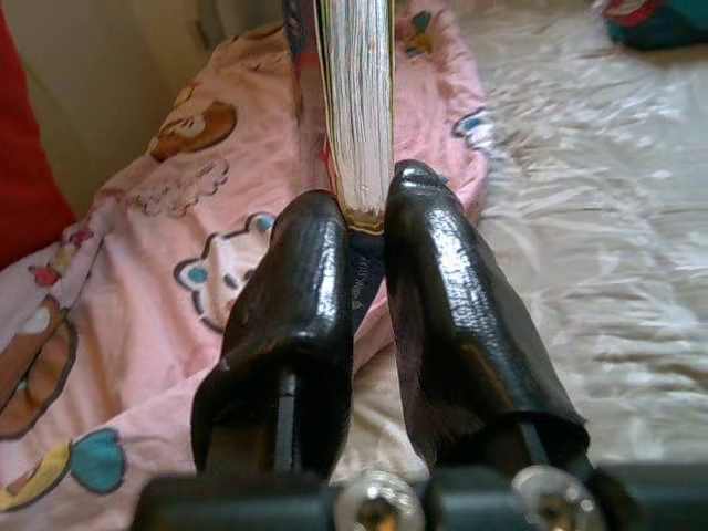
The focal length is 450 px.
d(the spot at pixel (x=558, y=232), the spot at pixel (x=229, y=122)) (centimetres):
62.0
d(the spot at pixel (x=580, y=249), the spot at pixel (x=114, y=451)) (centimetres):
54.1
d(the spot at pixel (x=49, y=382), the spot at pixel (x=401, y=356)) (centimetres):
55.5
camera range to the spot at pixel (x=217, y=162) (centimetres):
77.0
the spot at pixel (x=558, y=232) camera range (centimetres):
57.3
